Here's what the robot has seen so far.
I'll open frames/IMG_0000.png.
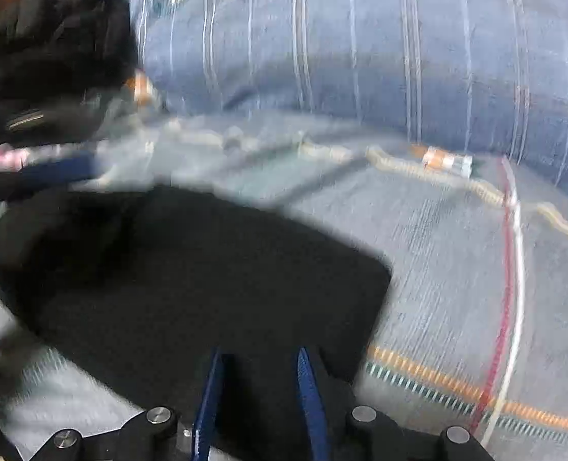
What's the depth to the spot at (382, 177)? Approximately 10.8 inches
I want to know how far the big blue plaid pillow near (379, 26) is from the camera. Approximately 13.9 inches
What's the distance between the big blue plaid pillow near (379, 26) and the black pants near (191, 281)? Approximately 16.0 inches
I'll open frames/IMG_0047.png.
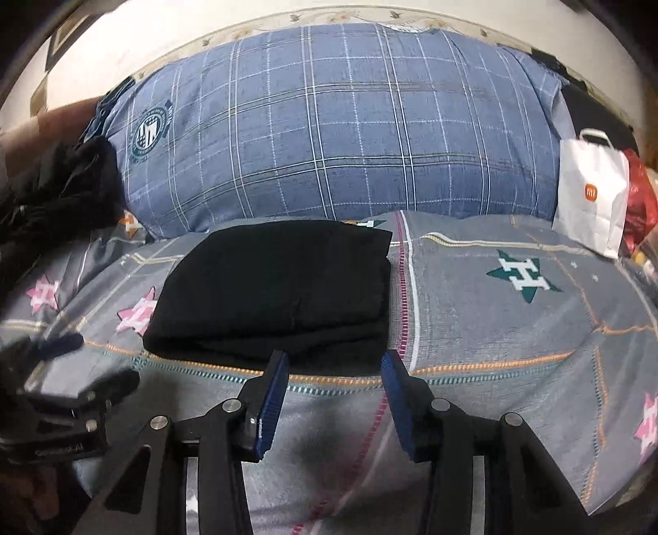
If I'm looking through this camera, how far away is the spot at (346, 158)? Approximately 16.3 inches
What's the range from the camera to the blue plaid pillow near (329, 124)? Approximately 15.4 inches
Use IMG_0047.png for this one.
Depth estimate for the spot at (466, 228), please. Approximately 14.0 inches
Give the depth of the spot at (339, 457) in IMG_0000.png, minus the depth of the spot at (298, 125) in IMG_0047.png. -13.0 inches
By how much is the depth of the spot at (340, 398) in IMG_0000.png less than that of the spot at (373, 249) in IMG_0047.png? 5.4 inches
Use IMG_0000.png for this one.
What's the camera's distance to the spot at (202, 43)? Approximately 18.0 inches
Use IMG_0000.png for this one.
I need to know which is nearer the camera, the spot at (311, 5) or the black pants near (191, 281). The black pants near (191, 281)
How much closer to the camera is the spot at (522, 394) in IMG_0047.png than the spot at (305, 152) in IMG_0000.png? 6.7 inches
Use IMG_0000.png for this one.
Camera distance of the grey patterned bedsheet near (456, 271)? Approximately 7.5 inches
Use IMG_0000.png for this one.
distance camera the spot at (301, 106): Approximately 17.9 inches
